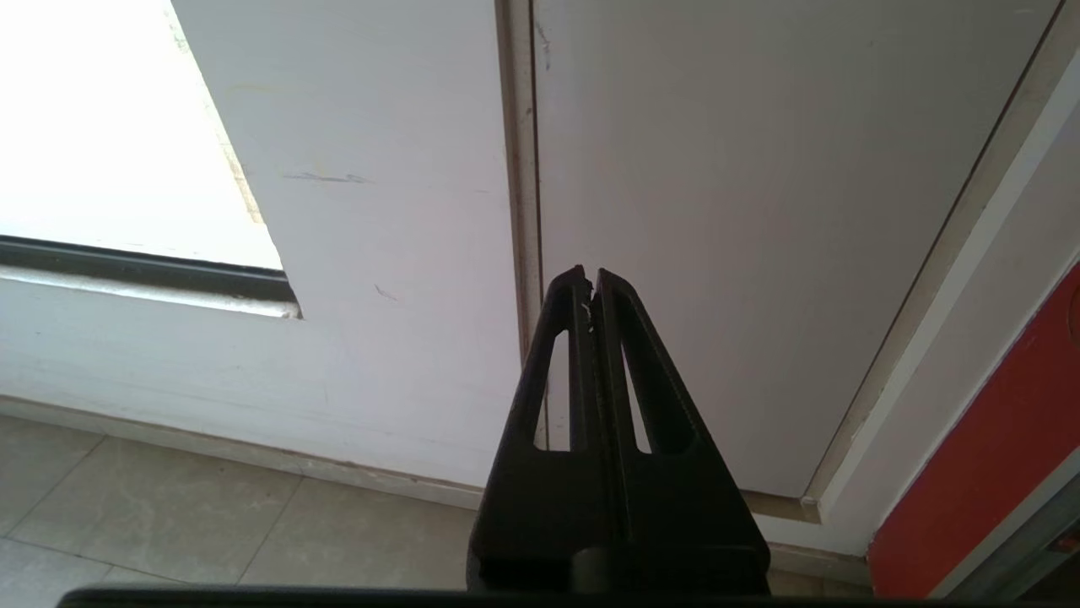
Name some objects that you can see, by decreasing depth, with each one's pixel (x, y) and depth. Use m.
window: [118, 160]; 0.956 m
white door: [773, 181]; 0.683 m
red panel: [1024, 422]; 0.665 m

